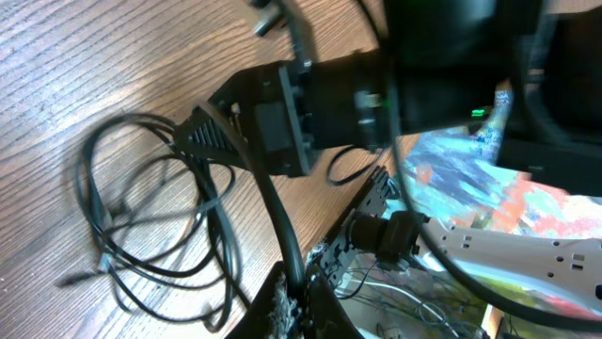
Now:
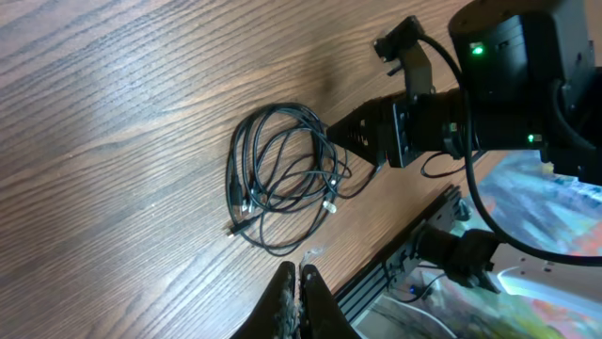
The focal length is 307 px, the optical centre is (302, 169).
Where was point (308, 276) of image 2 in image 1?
on the gripper
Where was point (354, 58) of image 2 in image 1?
[237, 58]
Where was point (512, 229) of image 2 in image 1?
[451, 190]
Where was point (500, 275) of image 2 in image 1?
[426, 257]
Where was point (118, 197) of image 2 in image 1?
out of view
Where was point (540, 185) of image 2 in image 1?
[466, 146]
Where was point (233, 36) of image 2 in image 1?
[69, 57]
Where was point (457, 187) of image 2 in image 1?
[383, 168]
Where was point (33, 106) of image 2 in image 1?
out of view
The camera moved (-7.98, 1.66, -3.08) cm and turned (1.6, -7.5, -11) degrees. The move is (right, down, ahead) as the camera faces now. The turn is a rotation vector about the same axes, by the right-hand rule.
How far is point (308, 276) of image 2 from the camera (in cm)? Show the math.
Same point in image 1: it moves with the camera, so can't triangulate
Depth by eye ~ 8.3 cm
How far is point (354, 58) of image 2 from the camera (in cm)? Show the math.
Same point in image 1: (237, 58)
Lens distortion: small
Corrected for the turn = (237, 58) rotated by (-1.6, 7.5, 11) degrees = (299, 63)
Shift in x = 299 - 354 = -55 px
Pixels from centre = 299 - 302 = -3 px
Depth = (focal length * move right - pixels from centre * move ahead) / shift = (307 * (-7.98) - (-3) * (-3.08)) / (-55) = (-2449.86 - 9.24) / (-55) = -2459.1 / (-55) = 44.7 cm
